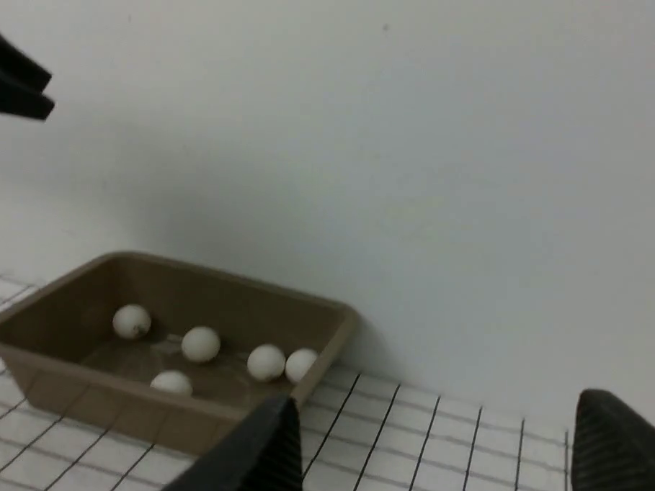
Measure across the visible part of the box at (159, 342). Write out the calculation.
True size ≈ 15.4 cm
Edge pixels: (135, 437), (181, 262)
Size in the image = √((181 − 135)² + (437 − 262)²) = 181 px
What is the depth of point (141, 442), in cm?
49.2
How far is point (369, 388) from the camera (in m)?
0.57
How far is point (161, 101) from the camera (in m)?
0.52
